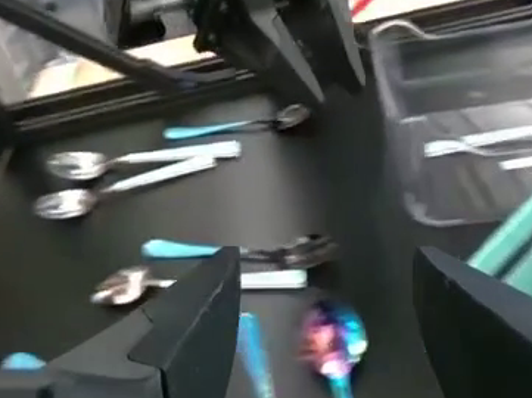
Prompt: In the camera's image, would moving the iridescent purple spoon at (332, 333) straight to the right head it toward the silver spoon at (64, 205)?
Response: no

Prompt: In a mirrored, selfie-style preview of this shot, which way from the iridescent purple spoon at (332, 333) is the silver spoon at (64, 205): left or right?
Response: right

Prompt: Assuming they are the same real size, which would fill more of this camera's frame, the iridescent purple spoon at (332, 333) or the silver spoon at (64, 205)?
Response: the iridescent purple spoon

Prompt: With equal real widths, which would appear narrower in the image: the silver spoon at (64, 205) or the iridescent purple spoon at (332, 333)?
Response: the silver spoon

